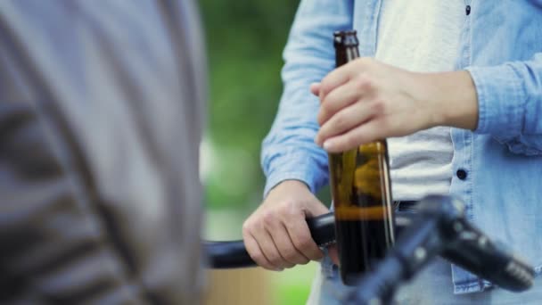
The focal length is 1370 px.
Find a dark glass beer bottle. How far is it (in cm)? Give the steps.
Position in the image: (359, 193)
Edges: (350, 30), (365, 271)
Apparent span = √((365 - 350)² + (271 - 30)²) = 241 px
Actual span ≈ 25.5 cm
Distance = focal length · actual span / apparent span = 1370 · 25.5 / 241 = 145.0 cm
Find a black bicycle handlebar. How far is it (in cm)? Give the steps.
Position in the image: (410, 223)
Edges: (204, 242), (530, 266)
Apparent span = √((530 - 204)² + (266 - 242)²) = 327 px
Actual span ≈ 28.4 cm
Distance = focal length · actual span / apparent span = 1370 · 28.4 / 327 = 119.0 cm
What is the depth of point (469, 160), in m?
1.620
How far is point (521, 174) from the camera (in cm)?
160.9
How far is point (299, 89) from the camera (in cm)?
186.1
